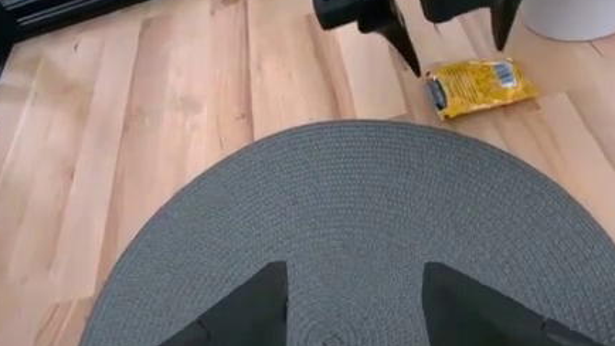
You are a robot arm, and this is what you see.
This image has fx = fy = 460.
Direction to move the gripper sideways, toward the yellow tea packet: right.
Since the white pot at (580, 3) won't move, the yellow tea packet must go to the right in the image to meet it.
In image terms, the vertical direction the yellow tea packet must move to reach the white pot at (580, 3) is up.
